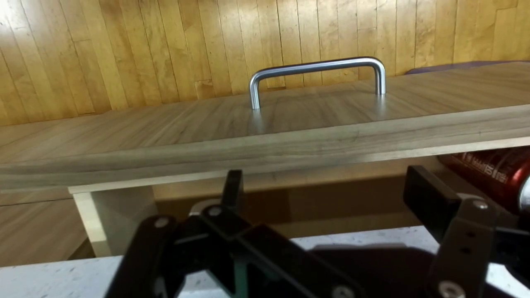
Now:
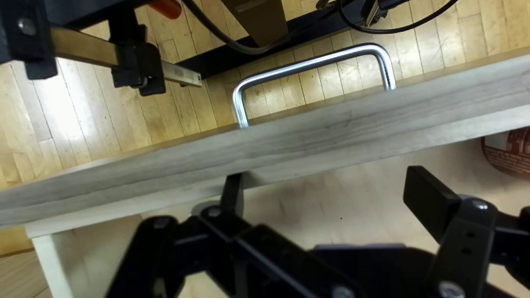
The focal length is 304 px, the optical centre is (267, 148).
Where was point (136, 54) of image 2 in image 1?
out of view
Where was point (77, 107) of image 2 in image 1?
out of view
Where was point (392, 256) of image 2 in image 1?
on the gripper
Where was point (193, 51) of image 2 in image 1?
out of view
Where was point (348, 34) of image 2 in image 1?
out of view
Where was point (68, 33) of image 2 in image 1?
out of view
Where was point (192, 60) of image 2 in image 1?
out of view
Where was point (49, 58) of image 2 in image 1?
out of view
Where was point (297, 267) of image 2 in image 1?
on the gripper
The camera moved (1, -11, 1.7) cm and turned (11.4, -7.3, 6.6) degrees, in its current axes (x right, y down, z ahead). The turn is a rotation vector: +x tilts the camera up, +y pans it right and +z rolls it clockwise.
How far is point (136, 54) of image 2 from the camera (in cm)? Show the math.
In image 1: out of view, so can't triangulate
Depth ≈ 23.4 cm
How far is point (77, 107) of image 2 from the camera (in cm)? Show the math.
In image 1: out of view, so can't triangulate
Depth ≈ 106.5 cm
